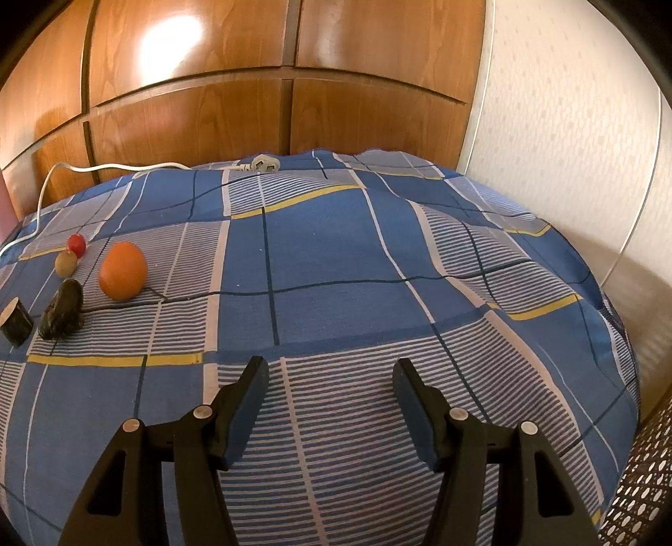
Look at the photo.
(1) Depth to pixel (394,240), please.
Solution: Roughly 21.0 cm
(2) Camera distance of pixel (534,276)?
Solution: Roughly 17.2 cm
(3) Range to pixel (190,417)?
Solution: Roughly 6.7 cm
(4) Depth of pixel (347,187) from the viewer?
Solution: Roughly 22.4 cm
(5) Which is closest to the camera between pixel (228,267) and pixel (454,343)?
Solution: Pixel (454,343)
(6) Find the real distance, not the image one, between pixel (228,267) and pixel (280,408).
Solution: Roughly 11.0 cm
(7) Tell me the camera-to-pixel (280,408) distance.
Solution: Roughly 10.5 cm
